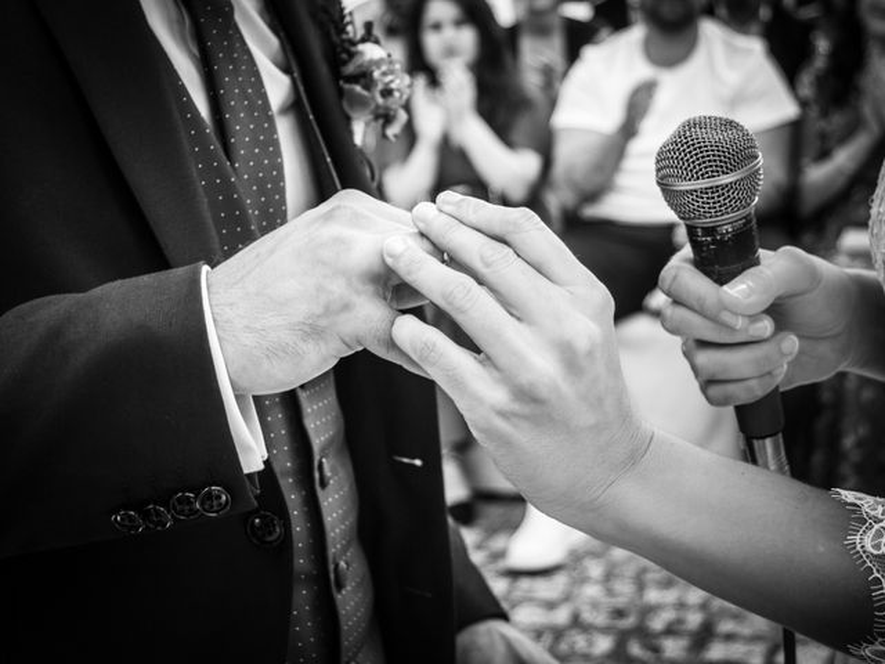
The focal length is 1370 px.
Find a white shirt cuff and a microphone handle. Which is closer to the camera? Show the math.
White shirt cuff: at (234, 401), depth ≈ 59.1 cm
Microphone handle: at (722, 269), depth ≈ 71.1 cm
Comparison: 59.1 < 71.1
Closer: white shirt cuff
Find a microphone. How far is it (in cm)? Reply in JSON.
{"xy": [723, 237], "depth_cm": 69.4}
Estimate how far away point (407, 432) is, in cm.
77.0
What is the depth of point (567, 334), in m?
0.560
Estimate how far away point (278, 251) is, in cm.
59.0
